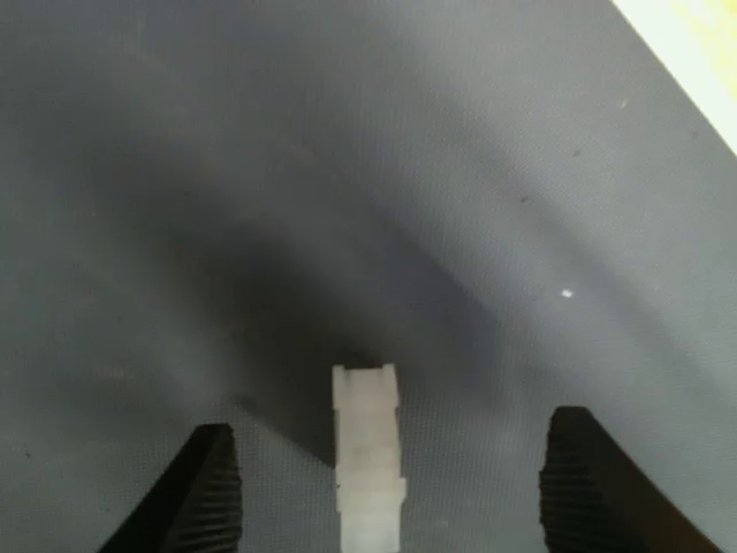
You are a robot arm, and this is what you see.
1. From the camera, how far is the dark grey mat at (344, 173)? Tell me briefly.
The depth is 11 centimeters.
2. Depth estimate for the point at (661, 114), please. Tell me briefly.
Somewhere near 11 centimeters.
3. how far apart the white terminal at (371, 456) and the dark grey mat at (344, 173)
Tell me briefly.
It's about 5 centimeters.
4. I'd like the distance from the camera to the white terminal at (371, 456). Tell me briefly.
Approximately 11 centimeters.
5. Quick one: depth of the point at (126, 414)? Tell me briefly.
About 13 centimeters.
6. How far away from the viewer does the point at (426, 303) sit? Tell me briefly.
Somewhere near 12 centimeters.
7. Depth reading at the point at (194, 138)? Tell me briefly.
The point at (194, 138) sits about 11 centimeters away.
